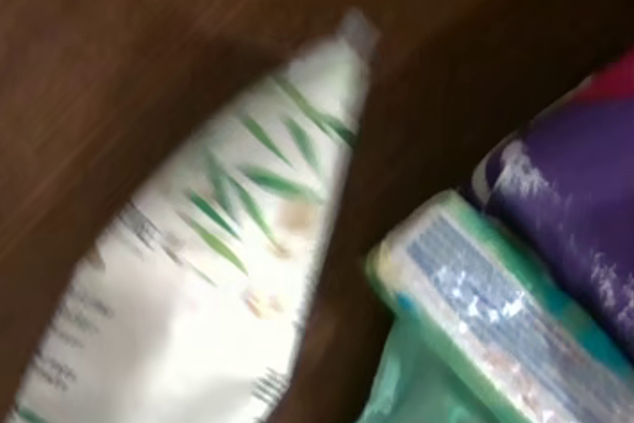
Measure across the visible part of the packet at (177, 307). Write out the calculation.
Real size ~ 6.4 cm
Endpoints: (82, 261), (292, 363)
Apparent size = sqrt((292 - 82)**2 + (363 - 261)**2) = 233 px
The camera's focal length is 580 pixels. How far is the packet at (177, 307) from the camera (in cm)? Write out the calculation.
Depth = focal length * real size / apparent size = 580 * 6.4 / 233 = 15.9 cm
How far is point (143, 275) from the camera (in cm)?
14.9
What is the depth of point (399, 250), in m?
0.137
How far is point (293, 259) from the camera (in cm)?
15.0
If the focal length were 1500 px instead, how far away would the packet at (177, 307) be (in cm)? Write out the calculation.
Depth = focal length * real size / apparent size = 1500 * 6.4 / 233 = 41.2 cm
